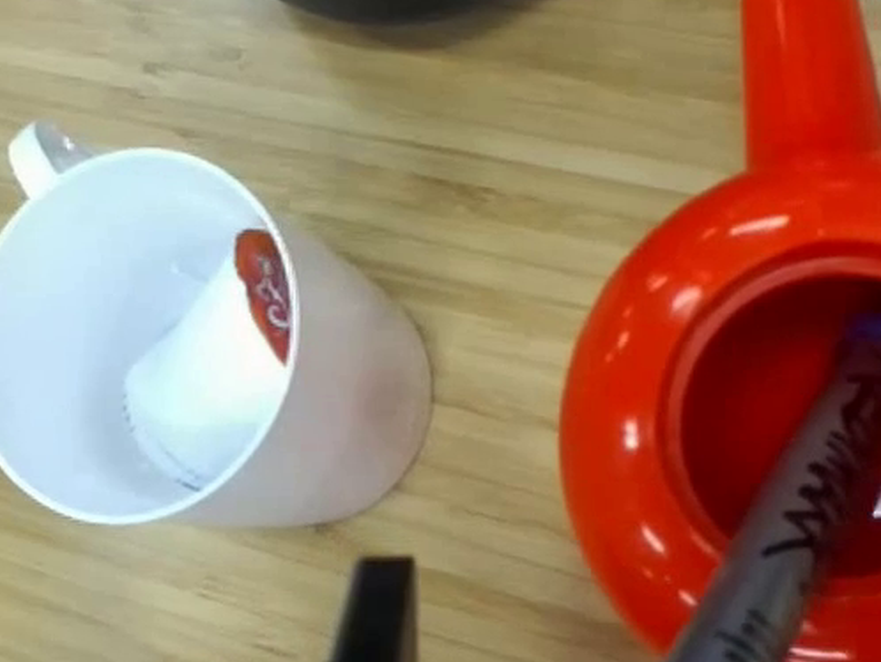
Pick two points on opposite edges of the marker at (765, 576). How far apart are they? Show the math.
Actual span ≈ 1.3 cm
Edge pixels: (726, 555), (810, 601)
Span in the image = √((810 - 726)² + (601 - 555)²) = 96 px
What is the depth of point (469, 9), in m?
0.32
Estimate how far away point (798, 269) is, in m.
0.22
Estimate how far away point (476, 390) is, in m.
0.31
